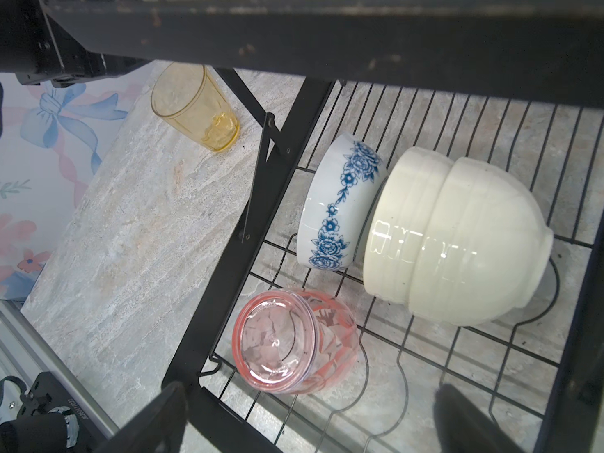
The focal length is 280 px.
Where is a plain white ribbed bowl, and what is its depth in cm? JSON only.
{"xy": [454, 238], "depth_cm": 15.8}
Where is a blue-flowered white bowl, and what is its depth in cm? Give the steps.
Pixel: (336, 209)
Endpoints: (314, 268), (363, 143)
Size in the image = sqrt((363 - 314)**2 + (268 - 143)**2) = 134 px
Physical size ~ 10.0 cm
Depth = focal length * physical size / size in the image = 280 * 10.0 / 134 = 20.9 cm
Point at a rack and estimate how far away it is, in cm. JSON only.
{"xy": [213, 293], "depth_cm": 26.8}
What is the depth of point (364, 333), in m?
0.273
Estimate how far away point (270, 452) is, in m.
0.246
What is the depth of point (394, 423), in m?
0.243
